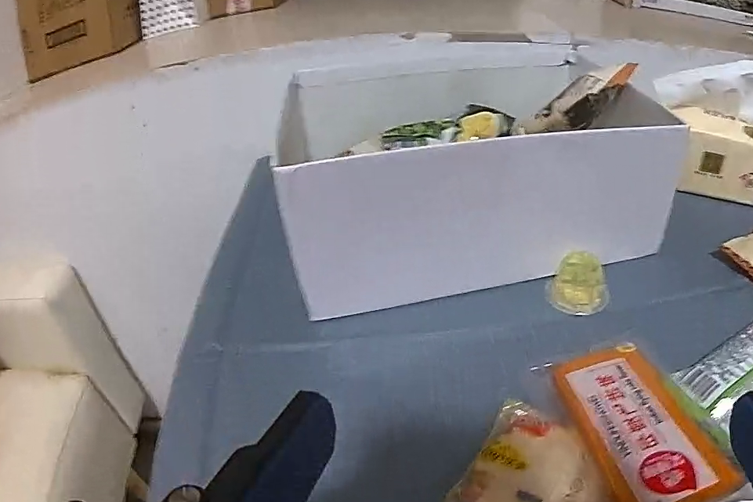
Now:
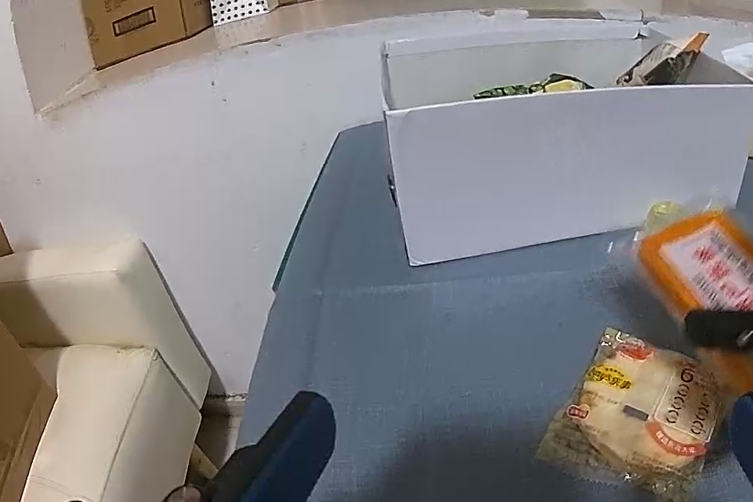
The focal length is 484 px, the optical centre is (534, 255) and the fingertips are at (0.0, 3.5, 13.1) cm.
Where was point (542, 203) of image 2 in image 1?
[445, 257]
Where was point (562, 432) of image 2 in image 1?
out of view
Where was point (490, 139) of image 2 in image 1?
[386, 194]
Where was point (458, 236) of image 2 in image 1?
[360, 291]
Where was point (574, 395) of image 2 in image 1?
[467, 475]
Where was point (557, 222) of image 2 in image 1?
[464, 274]
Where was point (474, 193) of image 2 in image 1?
[371, 249]
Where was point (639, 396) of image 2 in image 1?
[534, 479]
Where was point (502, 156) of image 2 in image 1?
[399, 211]
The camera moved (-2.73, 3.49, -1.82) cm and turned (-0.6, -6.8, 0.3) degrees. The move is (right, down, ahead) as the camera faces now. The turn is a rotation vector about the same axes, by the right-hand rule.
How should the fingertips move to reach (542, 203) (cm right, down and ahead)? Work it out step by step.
Same point in image 1: (445, 257)
Lens distortion: small
Without the rotation = (445, 257) rotated by (0.6, 6.8, -0.3) degrees = (503, 252)
Parallax in y = 252 − 203 = 49 px
Pixels from centre = 252 − 255 = -3 px
Depth = (focal length × move down − pixels from centre × move ahead) / parallax = (484 × 3.49 − (-3) × (-1.82)) / 49 = (1689.16 − 5.46) / 49 = 1683.7 / 49 = 34.4 cm
Right of the camera = (x − centre x) × depth / focal length = (542 − 534) × 34.4 / 484 = 0.6 cm
Down from the camera = (y − centre y) × depth / focal length = (203 − 255) × 34.4 / 484 = -3.7 cm
Offset = (right, down, depth) − fingertips = (0.6, -3.7, 34.4) − (0.0, 3.5, 13.1) = (0.6, -7.2, 21.3) cm
Between the fingers? no
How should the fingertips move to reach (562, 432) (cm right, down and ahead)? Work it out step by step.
Same point in image 1: out of view, so can't triangulate
Depth ≈ 23.5 cm
Right of the camera ≈ 1.4 cm
Down from the camera ≈ 9.0 cm
Offset = (right, down, depth) − fingertips = (1.4, 9.0, 23.5) − (0.0, 3.5, 13.1) = (1.4, 5.5, 10.4) cm
Between the fingers? no
